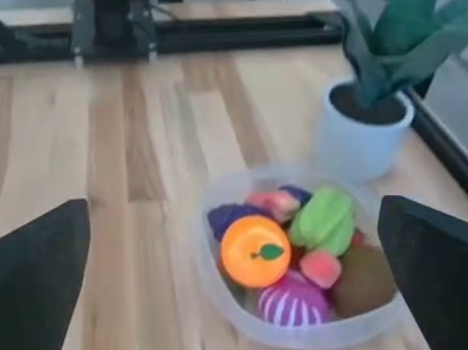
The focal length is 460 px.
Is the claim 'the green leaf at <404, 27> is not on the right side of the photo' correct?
No.
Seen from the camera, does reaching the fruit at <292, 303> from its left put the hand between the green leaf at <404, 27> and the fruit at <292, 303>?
No.
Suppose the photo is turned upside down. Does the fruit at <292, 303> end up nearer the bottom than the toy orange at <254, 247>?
No.
